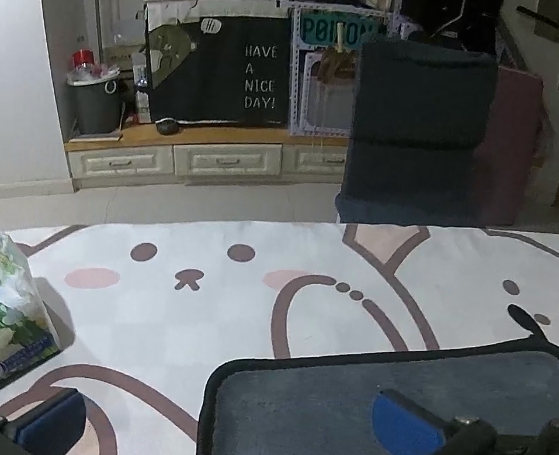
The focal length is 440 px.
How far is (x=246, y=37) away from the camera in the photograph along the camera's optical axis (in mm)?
1747

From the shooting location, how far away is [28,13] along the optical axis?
4.779 ft

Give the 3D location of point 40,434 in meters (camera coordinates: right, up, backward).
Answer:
(-0.064, -0.055, -0.096)

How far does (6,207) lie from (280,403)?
206.2cm

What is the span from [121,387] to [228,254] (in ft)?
0.529

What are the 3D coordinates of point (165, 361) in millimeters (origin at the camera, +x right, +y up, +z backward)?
(-79, -92, -285)

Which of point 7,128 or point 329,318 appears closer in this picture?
point 329,318

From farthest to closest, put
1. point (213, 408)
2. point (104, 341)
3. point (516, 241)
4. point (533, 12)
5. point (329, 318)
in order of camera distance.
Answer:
point (533, 12) → point (516, 241) → point (329, 318) → point (104, 341) → point (213, 408)

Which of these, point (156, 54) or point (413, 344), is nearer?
point (413, 344)

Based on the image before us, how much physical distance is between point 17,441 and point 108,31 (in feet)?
7.579

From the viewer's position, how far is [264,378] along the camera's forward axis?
269 mm

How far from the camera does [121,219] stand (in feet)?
5.789

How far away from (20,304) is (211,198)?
5.591ft

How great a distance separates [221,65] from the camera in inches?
71.31

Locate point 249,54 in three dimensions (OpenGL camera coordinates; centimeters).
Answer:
(-11.2, 75.3, -179.1)

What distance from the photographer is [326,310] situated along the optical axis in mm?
339

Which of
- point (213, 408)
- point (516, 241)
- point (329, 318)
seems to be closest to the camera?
point (213, 408)

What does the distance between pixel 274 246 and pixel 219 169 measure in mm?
1633

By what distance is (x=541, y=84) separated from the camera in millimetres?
1598

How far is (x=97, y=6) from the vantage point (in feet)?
6.113

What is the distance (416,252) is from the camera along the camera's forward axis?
0.414m

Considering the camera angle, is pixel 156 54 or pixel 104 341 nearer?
pixel 104 341

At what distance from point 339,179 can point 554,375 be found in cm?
182.7
